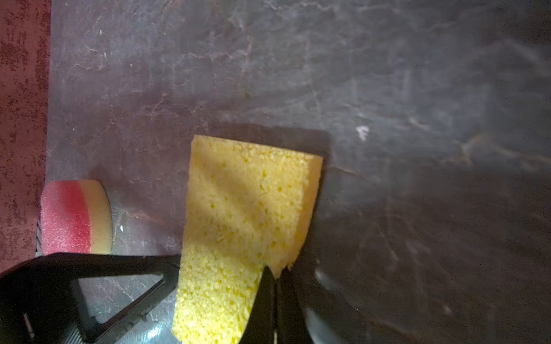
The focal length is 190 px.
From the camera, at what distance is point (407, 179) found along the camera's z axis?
7.2 centimetres

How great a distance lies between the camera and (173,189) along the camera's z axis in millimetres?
152

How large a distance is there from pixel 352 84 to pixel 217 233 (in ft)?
0.309

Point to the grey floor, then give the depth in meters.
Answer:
(387, 89), 0.076 meters

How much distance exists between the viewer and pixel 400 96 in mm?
74

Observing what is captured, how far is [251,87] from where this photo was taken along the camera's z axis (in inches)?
4.35

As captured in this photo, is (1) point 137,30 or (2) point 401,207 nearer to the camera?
(2) point 401,207

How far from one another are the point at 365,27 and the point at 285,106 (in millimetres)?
45

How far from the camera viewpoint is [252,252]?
9.0 cm

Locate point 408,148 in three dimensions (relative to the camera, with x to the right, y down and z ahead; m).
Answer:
(0.051, -0.006, 0.072)

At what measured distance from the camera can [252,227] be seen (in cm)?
9.0

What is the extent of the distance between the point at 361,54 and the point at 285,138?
4.7 centimetres

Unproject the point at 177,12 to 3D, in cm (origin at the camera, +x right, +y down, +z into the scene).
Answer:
(-7.2, -11.0, 14.6)

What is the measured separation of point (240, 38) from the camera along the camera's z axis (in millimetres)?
114

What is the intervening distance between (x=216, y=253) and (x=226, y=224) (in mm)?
18

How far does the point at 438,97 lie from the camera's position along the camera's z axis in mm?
68

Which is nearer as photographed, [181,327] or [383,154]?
[383,154]

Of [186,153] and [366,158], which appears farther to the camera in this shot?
[186,153]
